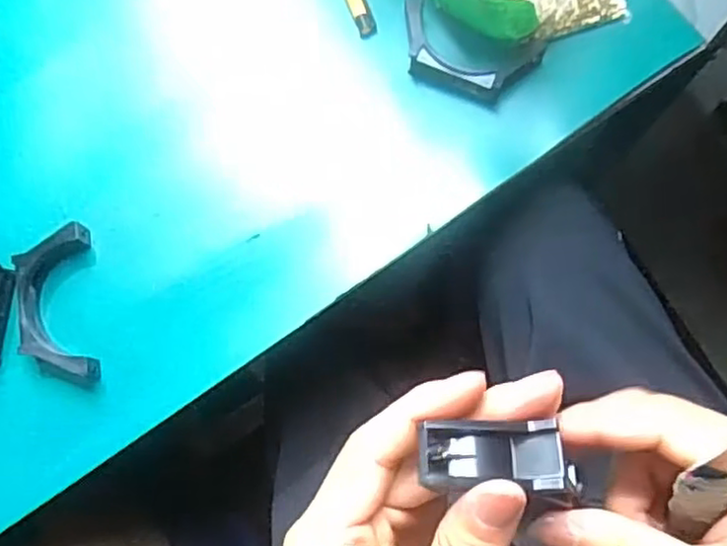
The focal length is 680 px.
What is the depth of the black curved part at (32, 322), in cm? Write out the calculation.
Opposite edges: (70, 222), (82, 387)
Physical size ≈ 10.2 cm
Size in pixels = sqrt((82 - 70)^2 + (387 - 222)^2) = 165 px
Distance = focal length * physical size / size in pixels = 680 * 10.2 / 165 = 42.0 cm
